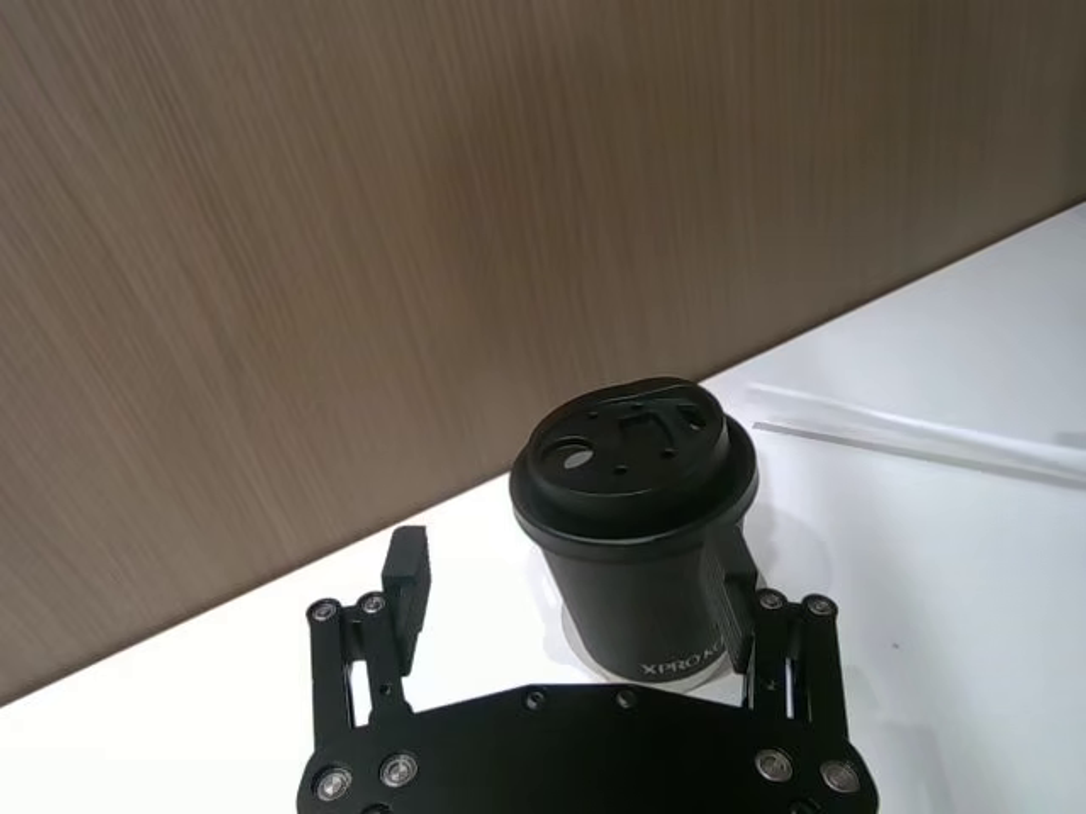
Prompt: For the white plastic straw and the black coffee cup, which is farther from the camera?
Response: the white plastic straw

